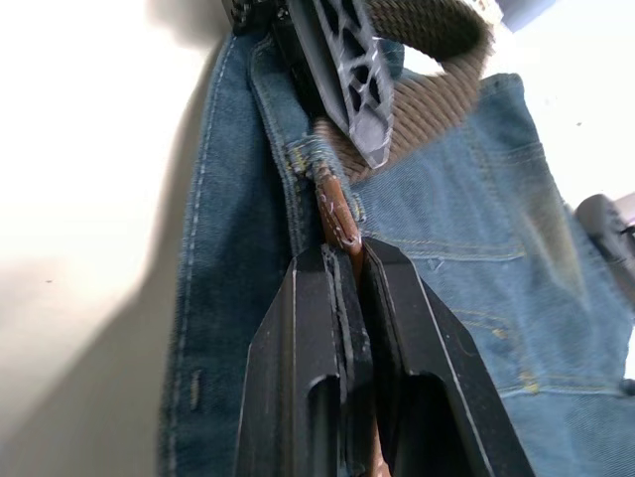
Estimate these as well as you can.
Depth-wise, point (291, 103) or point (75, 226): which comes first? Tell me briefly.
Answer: Point (75, 226), by the look of it.
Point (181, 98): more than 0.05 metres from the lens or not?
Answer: yes
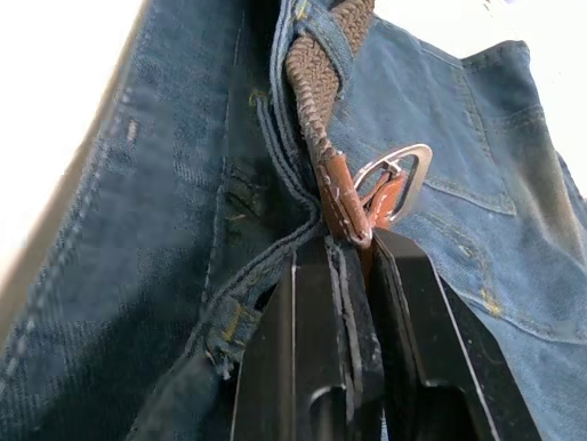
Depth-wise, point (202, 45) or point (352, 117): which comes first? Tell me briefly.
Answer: Point (202, 45), by the look of it.
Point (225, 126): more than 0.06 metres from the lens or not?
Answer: yes
